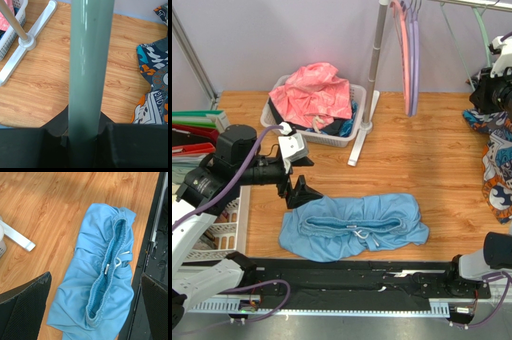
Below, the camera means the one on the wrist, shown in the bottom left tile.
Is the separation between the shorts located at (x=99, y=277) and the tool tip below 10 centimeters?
Nope.

